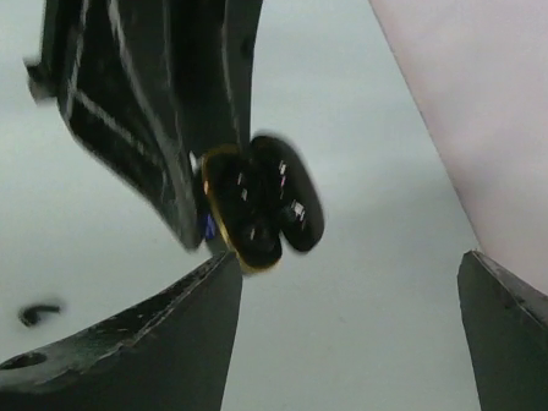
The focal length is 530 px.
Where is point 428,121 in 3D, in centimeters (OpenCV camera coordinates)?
(23.1, -12.5, 75.8)

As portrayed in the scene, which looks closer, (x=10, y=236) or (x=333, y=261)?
(x=10, y=236)

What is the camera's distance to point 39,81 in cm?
23.6

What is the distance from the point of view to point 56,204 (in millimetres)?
520

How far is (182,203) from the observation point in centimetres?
21.9

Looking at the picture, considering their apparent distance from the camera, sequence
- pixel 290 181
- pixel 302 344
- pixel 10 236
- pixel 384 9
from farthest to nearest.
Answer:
pixel 384 9
pixel 302 344
pixel 10 236
pixel 290 181

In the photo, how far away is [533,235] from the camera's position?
0.62 meters

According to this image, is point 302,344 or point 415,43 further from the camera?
point 415,43

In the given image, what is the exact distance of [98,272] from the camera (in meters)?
0.51

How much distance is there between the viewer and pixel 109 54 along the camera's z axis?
218 millimetres

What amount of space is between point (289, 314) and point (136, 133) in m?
0.36

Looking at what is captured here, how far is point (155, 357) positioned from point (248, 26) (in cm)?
16.9

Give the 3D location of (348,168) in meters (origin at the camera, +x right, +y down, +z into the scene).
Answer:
(0.096, -0.048, 0.665)

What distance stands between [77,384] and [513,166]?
0.66 metres

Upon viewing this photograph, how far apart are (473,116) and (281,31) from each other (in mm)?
289

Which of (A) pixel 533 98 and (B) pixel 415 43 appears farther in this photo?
(B) pixel 415 43

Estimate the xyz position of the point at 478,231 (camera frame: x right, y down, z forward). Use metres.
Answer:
(0.284, 0.036, 0.697)

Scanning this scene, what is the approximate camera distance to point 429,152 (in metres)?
0.73

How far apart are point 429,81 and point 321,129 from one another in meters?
0.20

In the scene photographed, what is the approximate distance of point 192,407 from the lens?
0.11 m

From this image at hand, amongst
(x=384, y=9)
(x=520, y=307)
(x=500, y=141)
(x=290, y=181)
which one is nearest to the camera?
(x=520, y=307)

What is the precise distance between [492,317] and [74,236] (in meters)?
0.46

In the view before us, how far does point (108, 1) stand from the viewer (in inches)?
7.62
